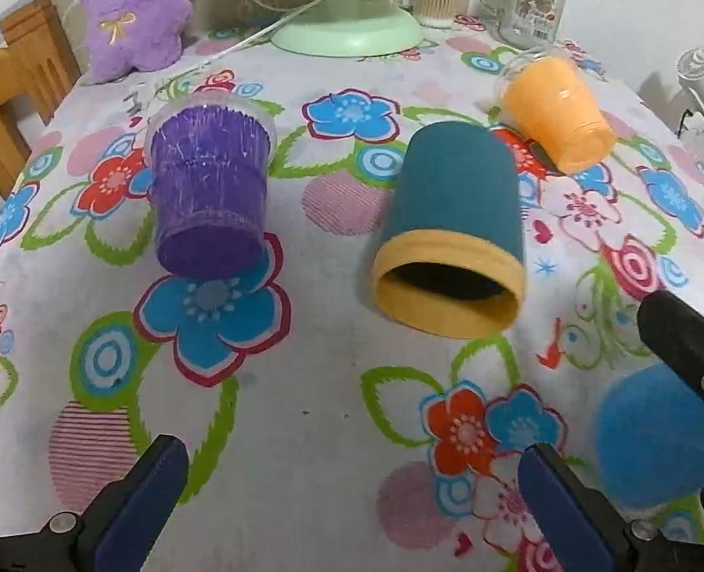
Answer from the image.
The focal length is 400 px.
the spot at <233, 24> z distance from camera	44 cm
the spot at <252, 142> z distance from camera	19 cm
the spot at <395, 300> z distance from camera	19 cm
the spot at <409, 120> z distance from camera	29 cm
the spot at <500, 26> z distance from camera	40 cm
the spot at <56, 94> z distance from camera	39 cm
